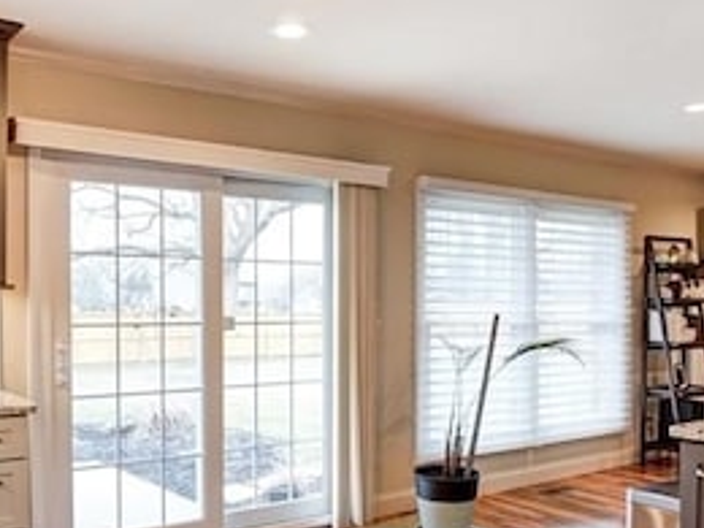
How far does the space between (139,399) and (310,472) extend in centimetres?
118

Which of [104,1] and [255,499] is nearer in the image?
[104,1]

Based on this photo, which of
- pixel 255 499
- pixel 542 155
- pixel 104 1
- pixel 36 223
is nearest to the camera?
pixel 104 1

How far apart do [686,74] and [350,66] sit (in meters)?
1.67

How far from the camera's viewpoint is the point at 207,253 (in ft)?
13.9

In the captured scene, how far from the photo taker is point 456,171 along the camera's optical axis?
5371 millimetres

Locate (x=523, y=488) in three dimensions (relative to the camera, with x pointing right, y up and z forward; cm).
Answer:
(120, -158, 563)

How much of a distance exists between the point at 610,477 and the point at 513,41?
3.72 m

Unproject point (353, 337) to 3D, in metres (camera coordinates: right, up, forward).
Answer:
(0.00, -0.43, 4.63)

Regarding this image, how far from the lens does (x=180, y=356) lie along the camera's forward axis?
164 inches

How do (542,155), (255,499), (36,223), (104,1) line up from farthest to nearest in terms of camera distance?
(542,155)
(255,499)
(36,223)
(104,1)

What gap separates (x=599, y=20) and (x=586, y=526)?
2.88 m

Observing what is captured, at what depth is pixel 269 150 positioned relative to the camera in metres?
4.42

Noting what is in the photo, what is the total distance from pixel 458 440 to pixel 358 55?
2228 mm

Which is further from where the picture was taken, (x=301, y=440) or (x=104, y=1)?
(x=301, y=440)

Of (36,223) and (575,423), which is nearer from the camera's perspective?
(36,223)

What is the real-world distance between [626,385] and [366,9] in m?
4.39

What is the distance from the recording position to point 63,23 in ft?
11.0

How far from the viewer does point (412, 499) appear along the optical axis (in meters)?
5.02

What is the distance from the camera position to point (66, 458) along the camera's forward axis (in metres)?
3.77

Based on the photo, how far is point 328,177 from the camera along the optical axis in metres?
4.58

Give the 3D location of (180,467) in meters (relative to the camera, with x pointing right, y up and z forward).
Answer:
(-0.89, -1.06, 4.16)

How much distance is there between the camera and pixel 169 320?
4140 mm
